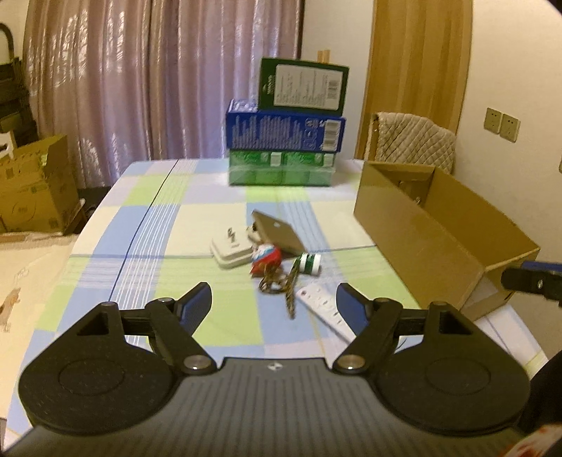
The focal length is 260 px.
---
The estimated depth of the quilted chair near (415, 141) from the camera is 82 centimeters.
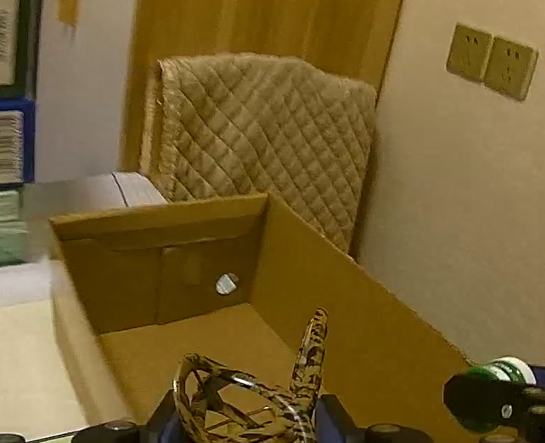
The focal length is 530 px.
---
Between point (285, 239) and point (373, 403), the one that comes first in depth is point (373, 403).
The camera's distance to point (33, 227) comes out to 61 centimeters.
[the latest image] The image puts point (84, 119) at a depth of 94 centimeters.
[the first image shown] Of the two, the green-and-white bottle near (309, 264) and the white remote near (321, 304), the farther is the green-and-white bottle.
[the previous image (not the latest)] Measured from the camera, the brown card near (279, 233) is 44 centimeters away.
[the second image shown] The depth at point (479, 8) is 80 centimeters.
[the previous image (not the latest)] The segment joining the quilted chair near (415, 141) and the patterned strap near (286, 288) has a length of 77 centimeters.
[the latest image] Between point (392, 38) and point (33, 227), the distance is 73 centimeters.
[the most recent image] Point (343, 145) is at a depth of 92 centimeters.
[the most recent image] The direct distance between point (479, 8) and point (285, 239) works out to 60 centimeters.
